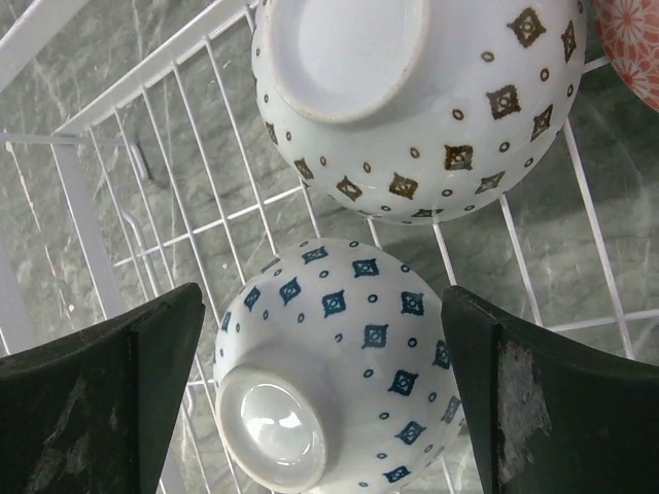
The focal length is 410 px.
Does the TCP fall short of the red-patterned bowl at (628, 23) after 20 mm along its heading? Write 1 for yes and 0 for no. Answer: 1
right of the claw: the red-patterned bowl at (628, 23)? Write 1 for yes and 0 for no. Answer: 1
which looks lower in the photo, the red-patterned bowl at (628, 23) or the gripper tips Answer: the gripper tips
